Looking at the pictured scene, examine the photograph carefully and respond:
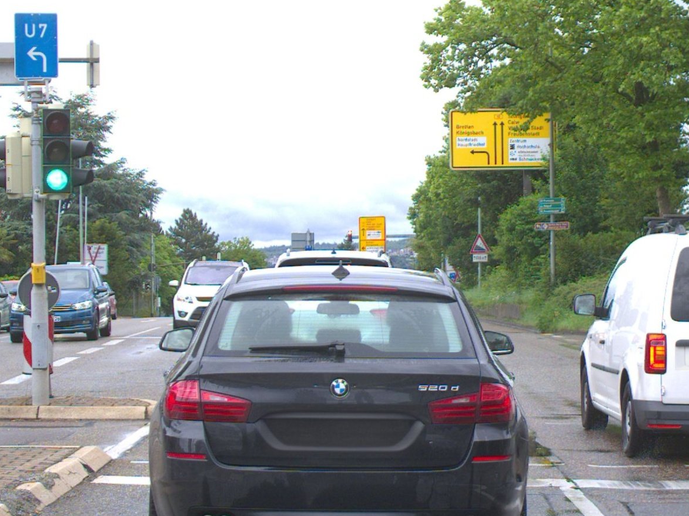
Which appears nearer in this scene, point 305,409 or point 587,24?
point 305,409

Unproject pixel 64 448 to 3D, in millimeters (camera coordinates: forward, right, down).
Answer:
(15797, -2189, 1484)

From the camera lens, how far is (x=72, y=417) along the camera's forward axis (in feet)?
62.6

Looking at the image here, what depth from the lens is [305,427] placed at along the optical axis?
8.82 m

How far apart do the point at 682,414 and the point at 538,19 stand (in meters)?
40.4

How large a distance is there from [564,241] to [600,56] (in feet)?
33.8

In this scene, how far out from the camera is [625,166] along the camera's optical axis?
6213 centimetres

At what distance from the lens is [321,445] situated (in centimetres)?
889

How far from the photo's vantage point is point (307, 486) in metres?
8.71

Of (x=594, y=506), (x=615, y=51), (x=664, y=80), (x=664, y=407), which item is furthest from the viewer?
(x=615, y=51)

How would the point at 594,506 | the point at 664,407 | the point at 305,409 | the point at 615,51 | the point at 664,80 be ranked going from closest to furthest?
1. the point at 305,409
2. the point at 594,506
3. the point at 664,407
4. the point at 664,80
5. the point at 615,51

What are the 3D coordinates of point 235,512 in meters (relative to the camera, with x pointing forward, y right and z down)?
(8.76, -0.47, 1.10)

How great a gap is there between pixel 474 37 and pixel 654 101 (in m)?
5.11

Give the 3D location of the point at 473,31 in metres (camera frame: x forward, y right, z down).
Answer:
(53.68, 3.43, -6.01)

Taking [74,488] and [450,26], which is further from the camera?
[450,26]

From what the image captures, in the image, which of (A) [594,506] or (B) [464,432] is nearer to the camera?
(B) [464,432]

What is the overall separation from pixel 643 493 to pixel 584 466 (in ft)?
5.53

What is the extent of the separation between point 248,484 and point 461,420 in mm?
971

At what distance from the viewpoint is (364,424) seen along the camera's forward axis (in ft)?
28.9

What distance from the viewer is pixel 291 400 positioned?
880 cm

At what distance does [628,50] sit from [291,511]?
149 ft

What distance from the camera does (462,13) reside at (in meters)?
53.4

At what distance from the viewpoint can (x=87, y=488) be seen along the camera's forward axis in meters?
13.1
